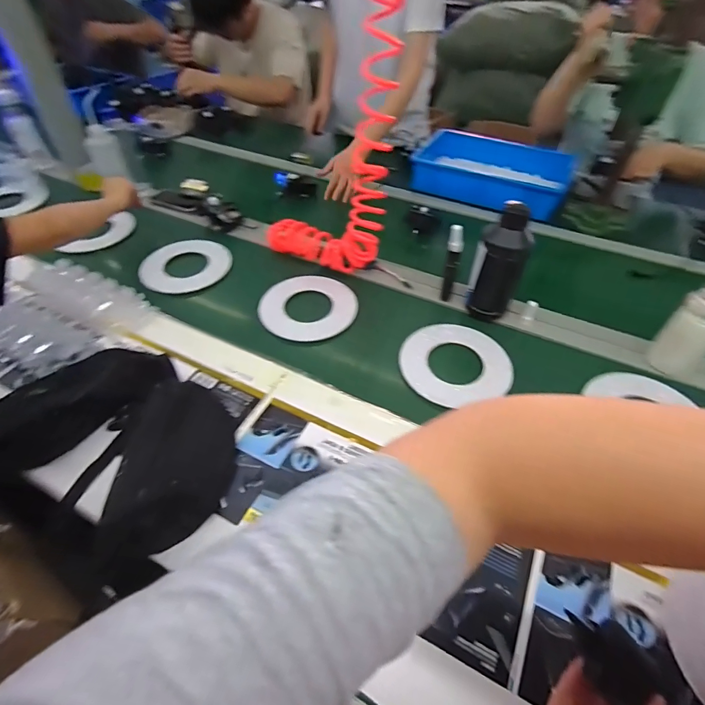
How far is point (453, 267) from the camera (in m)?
0.786
